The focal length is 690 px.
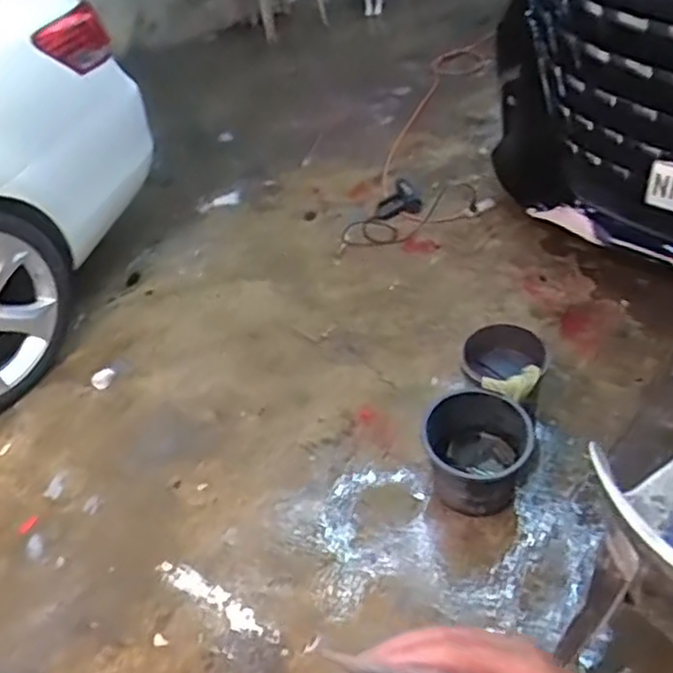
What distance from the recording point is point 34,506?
1939 millimetres

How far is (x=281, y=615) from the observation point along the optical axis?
5.406ft

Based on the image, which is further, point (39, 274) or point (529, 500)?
point (39, 274)

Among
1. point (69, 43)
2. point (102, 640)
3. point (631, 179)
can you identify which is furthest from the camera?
point (69, 43)

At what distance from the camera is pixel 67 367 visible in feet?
7.68

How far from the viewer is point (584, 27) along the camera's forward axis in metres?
1.75

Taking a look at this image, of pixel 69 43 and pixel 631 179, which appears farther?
pixel 69 43

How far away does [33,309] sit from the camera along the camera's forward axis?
7.359ft

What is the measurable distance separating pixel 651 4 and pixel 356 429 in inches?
50.38

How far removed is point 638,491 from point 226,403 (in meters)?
1.31

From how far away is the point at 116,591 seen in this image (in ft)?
5.79

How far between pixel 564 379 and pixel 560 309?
0.29m

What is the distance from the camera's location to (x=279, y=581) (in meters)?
1.71

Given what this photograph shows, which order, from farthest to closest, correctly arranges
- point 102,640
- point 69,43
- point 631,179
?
point 69,43 → point 631,179 → point 102,640

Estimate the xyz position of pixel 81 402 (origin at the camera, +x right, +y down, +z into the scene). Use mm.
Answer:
(-823, 213, 2217)

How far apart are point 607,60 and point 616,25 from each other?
133 mm

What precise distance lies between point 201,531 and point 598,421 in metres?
1.09

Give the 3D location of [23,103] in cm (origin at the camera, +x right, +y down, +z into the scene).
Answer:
(-90.2, -67.2, 197.6)

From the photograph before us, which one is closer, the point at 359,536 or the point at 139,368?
the point at 359,536

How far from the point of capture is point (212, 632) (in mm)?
1648

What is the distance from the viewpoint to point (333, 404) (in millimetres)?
2087

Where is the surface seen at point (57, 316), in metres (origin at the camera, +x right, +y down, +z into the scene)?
(-0.942, -0.067, 2.313)

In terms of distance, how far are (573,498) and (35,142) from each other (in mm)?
1818
